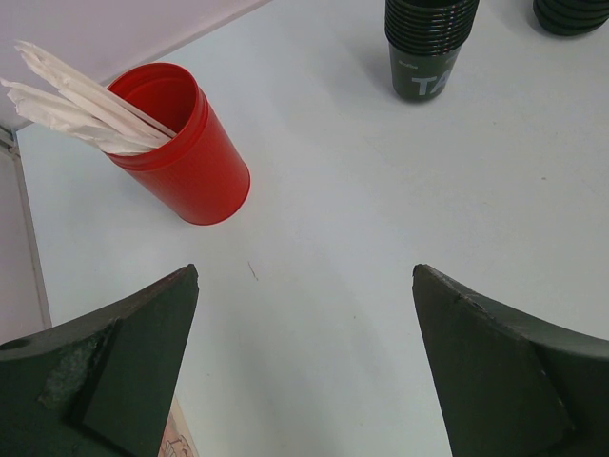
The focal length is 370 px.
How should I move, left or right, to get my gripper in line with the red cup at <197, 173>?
Left

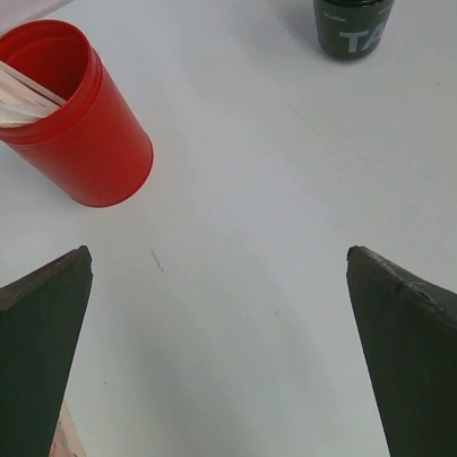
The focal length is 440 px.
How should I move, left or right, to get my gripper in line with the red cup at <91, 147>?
Left

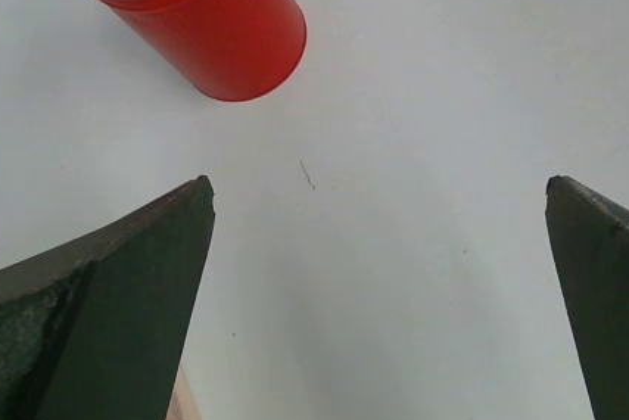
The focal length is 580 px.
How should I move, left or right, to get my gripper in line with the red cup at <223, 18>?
Left

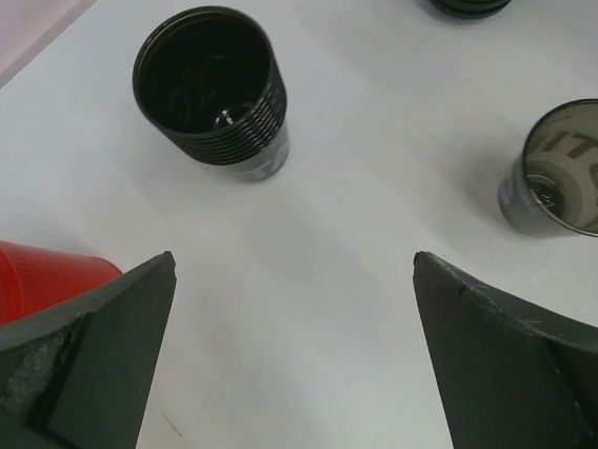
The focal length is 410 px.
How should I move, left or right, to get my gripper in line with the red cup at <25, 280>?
Left

